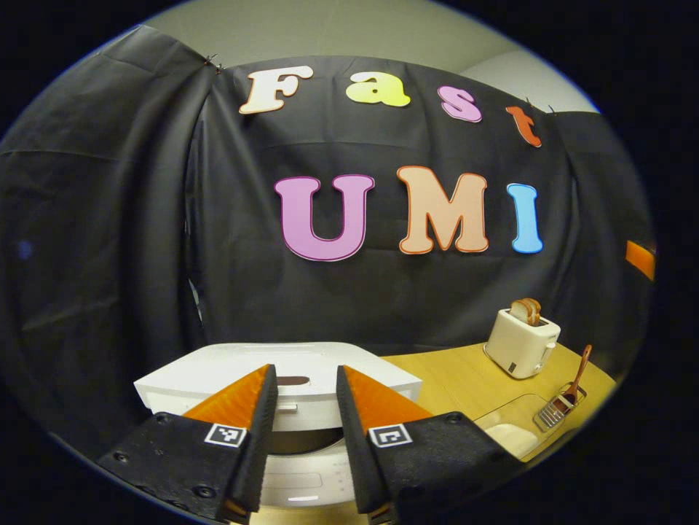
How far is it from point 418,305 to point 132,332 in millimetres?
855

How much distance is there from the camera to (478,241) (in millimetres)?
684

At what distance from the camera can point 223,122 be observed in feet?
1.979

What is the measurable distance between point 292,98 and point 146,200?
2.082ft

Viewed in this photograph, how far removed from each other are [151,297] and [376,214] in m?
0.709

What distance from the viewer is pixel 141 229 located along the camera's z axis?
0.432 meters

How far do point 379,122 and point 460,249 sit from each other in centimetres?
52.1

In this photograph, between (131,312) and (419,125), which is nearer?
(131,312)

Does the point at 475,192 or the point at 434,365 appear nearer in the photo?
the point at 434,365

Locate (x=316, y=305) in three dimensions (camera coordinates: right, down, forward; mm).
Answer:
(-101, 154, 712)

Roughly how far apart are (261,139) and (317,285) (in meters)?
0.592

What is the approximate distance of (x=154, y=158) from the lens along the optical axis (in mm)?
435

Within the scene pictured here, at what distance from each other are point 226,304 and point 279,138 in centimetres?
65.6

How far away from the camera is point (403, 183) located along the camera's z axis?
0.656 metres

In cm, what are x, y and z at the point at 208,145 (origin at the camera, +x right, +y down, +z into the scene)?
(-44.5, -45.5, 58.0)

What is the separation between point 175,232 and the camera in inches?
21.65

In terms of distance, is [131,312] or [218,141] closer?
[131,312]

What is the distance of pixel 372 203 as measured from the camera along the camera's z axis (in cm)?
66.9

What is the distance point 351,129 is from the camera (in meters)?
0.638

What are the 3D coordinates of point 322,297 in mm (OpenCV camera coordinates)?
(-80, 124, 708)

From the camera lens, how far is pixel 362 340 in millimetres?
742
